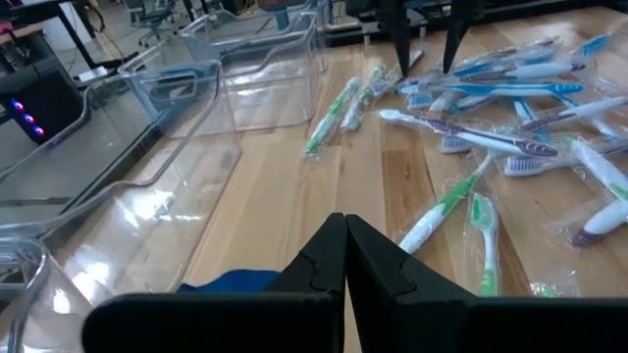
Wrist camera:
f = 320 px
(1) If the gripper sweeps from the far left of the camera view to the far right, does it pass the green handle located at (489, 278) before or after passing its current position?
Solution: After.
(2) Of the gripper's left or right sides in the wrist camera view, which one has the green handle?
Solution: Right.
